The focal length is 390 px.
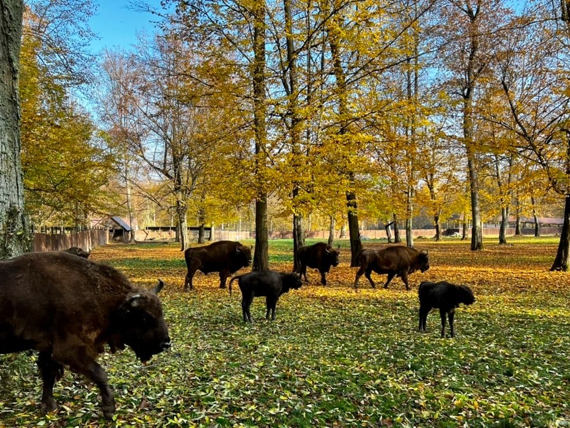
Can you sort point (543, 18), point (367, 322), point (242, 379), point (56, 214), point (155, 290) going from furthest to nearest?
point (56, 214), point (543, 18), point (367, 322), point (242, 379), point (155, 290)

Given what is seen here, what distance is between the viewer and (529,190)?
53.6 ft

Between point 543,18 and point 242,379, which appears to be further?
point 543,18

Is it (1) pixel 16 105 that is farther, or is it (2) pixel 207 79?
(2) pixel 207 79

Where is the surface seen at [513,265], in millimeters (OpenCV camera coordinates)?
(11454, 2576, 19660)

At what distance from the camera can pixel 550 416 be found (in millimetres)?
4494

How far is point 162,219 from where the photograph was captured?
7793 cm

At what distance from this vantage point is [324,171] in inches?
532

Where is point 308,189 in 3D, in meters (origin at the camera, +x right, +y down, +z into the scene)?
(0.83, -0.87, 13.97)

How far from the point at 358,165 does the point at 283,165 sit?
10.2ft

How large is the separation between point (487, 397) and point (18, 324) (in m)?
5.39

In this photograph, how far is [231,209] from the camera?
56.5 feet

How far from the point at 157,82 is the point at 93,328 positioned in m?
14.9

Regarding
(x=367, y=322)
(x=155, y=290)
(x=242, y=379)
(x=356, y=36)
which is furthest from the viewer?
(x=356, y=36)

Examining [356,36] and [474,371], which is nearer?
[474,371]

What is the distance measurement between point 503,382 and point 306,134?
401 inches

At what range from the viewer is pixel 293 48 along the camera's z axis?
48.8 feet

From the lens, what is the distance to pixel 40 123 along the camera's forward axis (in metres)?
16.0

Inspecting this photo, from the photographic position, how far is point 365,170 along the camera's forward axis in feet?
49.5

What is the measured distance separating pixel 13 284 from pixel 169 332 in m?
4.65

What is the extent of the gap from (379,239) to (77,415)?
207ft

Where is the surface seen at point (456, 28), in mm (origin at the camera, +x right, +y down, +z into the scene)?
(8579, -9292, 19635)

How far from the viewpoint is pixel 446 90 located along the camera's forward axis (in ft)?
83.5
